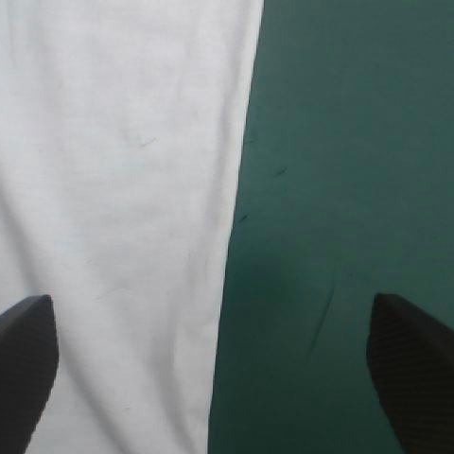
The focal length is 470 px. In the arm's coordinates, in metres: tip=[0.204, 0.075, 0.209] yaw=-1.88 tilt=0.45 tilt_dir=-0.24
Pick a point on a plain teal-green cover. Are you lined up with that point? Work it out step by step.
Plain teal-green cover: pixel (374, 175)
Where the gripper would land: (212, 285)
Gap right in the picture ≈ 0.085 m
Gap up in the picture ≈ 0.062 m
Picture right, in the arm's axes = (cos(yaw), sin(yaw)) = (cos(-1.88), sin(-1.88)) = (-0.304, -0.953)
Picture up, in the arm's axes = (-sin(yaw), cos(yaw)) = (0.953, -0.304)
Move = gap right · picture right + gap up · picture up = 0.085 · (-0.304, -0.953) + 0.062 · (0.953, -0.304) = (0.033, -0.100) m
Goal = tip + move = (0.204, 0.075) + (0.033, -0.100) = (0.237, -0.025) m
Distance to move = √(0.033² + (-0.100)²) = 0.105 m
Lined up (within 0.02 m)? 0.105 ≥ 0.02, so no
